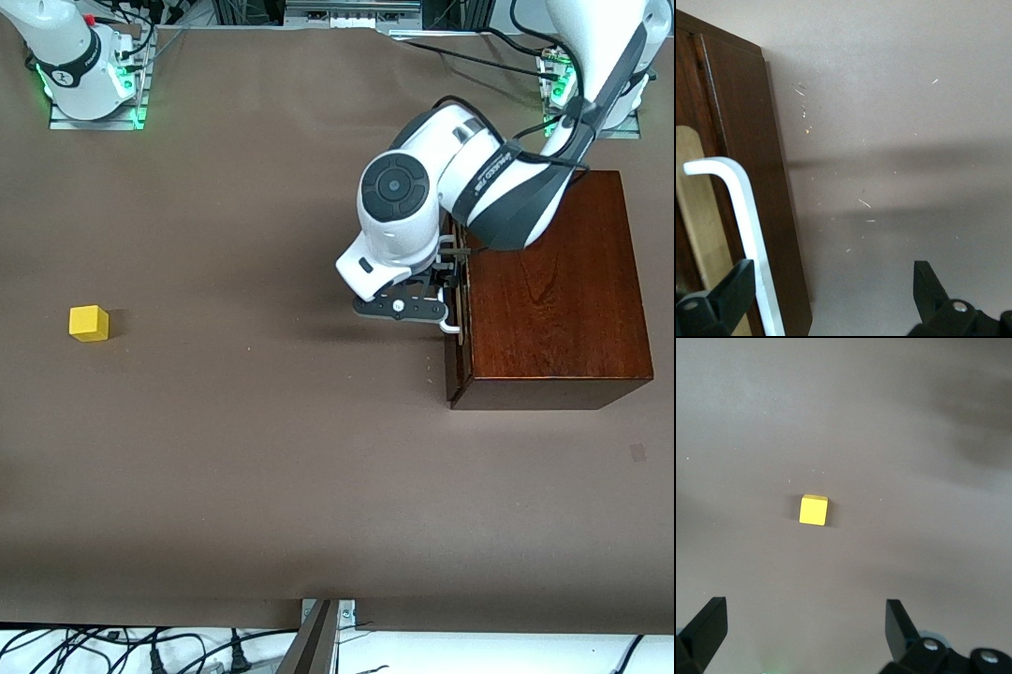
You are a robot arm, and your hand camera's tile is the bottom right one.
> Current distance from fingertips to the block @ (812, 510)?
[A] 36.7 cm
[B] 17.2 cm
[A] 36.7 cm
